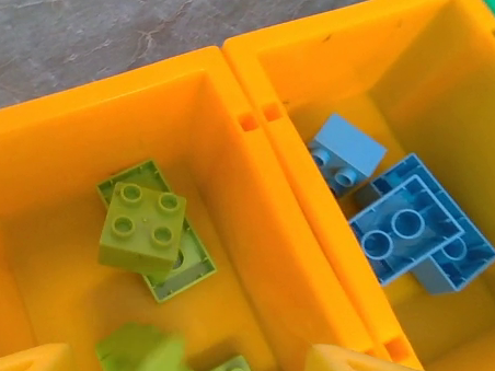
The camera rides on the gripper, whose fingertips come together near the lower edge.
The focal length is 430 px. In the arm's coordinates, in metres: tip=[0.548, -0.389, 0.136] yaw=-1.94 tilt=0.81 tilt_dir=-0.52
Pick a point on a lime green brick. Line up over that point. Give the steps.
Lime green brick: pixel (141, 233)
Going straight down, the gripper lands at: (161, 361)
Gap right in the picture ≈ -0.009 m
Gap up in the picture ≈ 0.050 m
Picture right, in the arm's axes = (cos(yaw), sin(yaw)) = (cos(-1.94), sin(-1.94)) = (-0.361, -0.933)
Picture up, in the arm's axes = (-sin(yaw), cos(yaw)) = (0.933, -0.361)
Move = gap right × picture right + gap up × picture up = -0.009 × (-0.361, -0.933) + 0.050 × (0.933, -0.361) = (0.050, -0.010) m
Target = tip + move = (0.548, -0.389) + (0.050, -0.010) = (0.598, -0.399) m
Distance to move = √(0.050² + (-0.010)²) = 0.051 m
Already lined up (within 0.02 m)? 0.051 ≥ 0.02, so no
